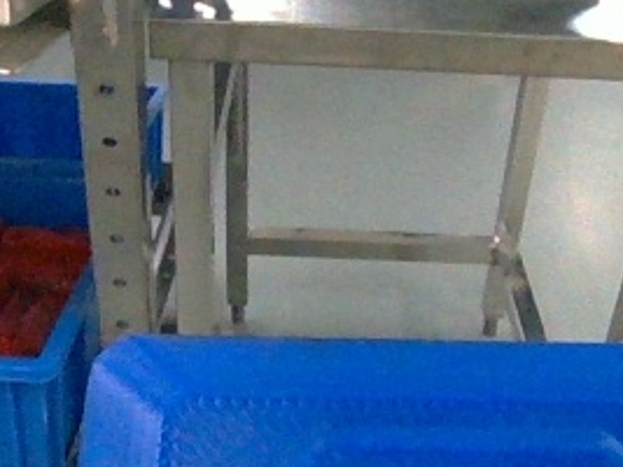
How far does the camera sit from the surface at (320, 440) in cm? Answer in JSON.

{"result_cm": 6.5}

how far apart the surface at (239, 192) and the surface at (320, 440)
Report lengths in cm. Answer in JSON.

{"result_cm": 154.1}

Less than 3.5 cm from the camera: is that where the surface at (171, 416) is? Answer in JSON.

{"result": false}

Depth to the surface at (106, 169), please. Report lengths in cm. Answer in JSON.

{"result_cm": 83.1}

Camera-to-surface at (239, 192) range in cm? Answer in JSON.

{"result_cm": 159.8}

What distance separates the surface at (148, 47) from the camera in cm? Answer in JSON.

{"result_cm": 84.4}

